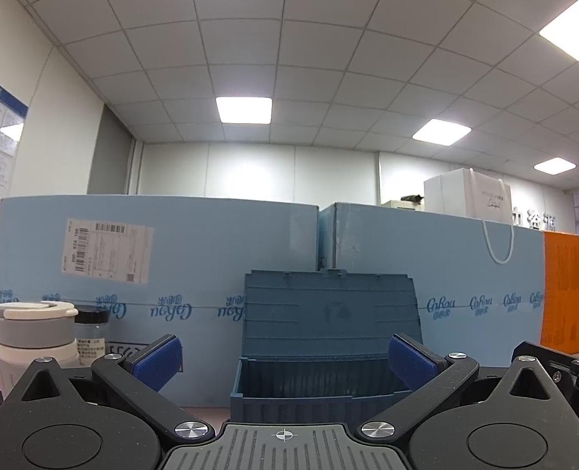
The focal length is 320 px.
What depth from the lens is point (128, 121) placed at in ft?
10.921

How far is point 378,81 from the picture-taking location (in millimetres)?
2605

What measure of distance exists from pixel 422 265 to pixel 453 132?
3.702 metres

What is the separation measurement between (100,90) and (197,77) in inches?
41.08

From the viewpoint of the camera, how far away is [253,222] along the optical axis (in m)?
0.398

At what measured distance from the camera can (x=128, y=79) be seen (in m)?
2.485

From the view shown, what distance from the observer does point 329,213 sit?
15.91 inches

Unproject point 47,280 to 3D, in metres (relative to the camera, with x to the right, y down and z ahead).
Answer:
(-0.317, 0.052, 0.325)

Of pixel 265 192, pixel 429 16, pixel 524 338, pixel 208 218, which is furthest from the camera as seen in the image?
pixel 265 192

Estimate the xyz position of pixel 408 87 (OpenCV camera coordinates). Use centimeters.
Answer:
(110.9, -140.1, 262.4)

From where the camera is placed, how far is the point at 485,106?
2.654m

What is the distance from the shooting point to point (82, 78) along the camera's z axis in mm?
2261

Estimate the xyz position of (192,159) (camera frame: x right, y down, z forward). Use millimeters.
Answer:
(-1296, -1030, 4066)

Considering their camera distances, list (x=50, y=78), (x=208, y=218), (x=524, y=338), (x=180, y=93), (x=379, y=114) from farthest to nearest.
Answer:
(x=379, y=114) → (x=180, y=93) → (x=50, y=78) → (x=524, y=338) → (x=208, y=218)

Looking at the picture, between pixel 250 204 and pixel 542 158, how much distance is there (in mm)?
5016

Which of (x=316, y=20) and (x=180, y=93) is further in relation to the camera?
(x=180, y=93)

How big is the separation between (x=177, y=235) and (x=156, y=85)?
9.682 ft

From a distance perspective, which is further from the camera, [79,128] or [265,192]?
[265,192]

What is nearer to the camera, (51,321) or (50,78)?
(51,321)

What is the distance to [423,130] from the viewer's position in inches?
136.05

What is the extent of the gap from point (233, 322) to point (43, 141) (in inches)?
100.84

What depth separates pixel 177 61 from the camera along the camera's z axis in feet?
7.595

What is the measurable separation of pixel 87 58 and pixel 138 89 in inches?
27.80
